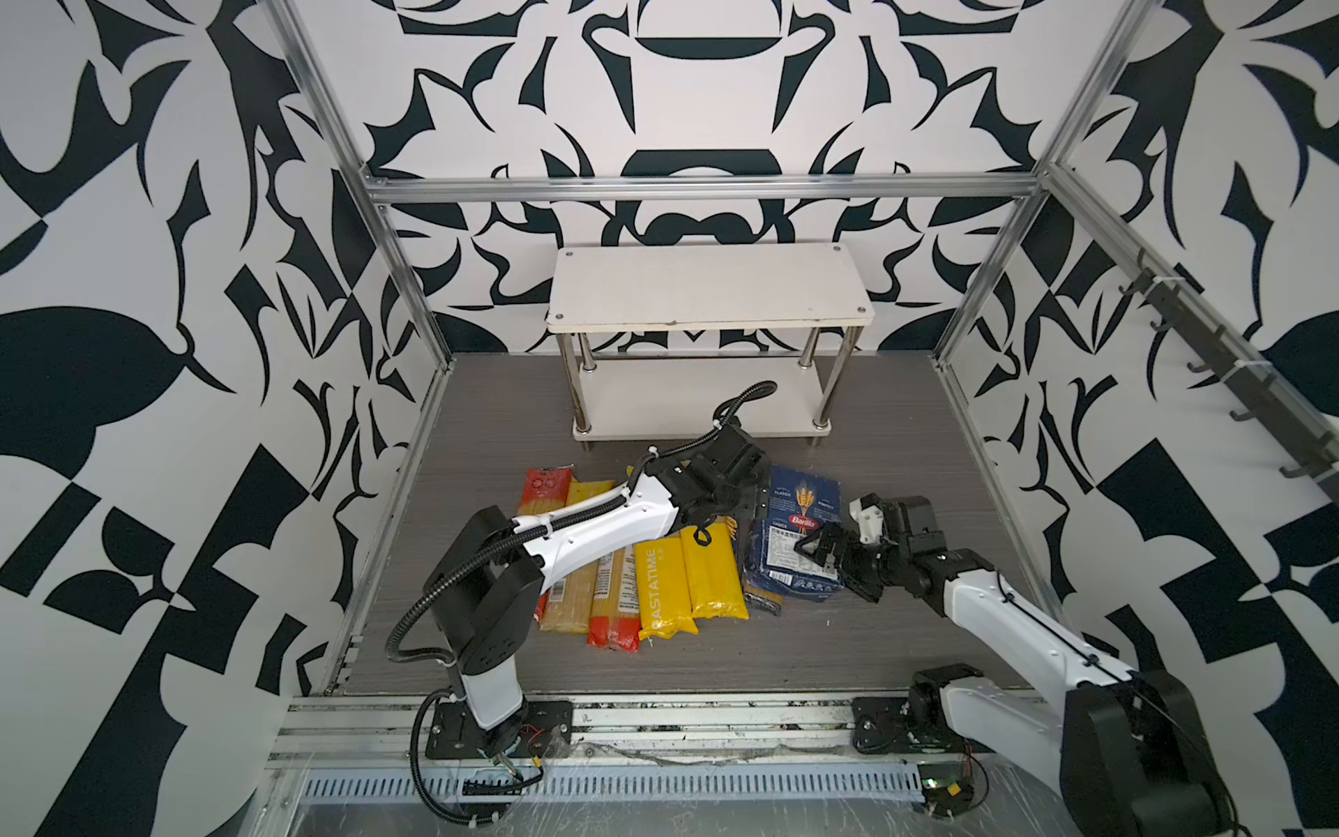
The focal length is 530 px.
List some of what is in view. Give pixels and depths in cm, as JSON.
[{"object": "red clear spaghetti bag", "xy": [614, 623], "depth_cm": 81.4}, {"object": "white cable duct", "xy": [752, 781], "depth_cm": 71.5}]
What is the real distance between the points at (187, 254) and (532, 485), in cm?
57.6
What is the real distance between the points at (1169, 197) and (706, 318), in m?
0.647
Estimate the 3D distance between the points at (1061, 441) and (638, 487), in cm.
78.1
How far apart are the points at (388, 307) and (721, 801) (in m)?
1.034
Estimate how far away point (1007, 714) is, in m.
0.560
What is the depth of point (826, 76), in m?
0.824
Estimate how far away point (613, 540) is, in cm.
54.5
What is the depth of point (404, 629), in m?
0.400
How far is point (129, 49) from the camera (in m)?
0.559
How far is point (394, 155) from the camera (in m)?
0.918
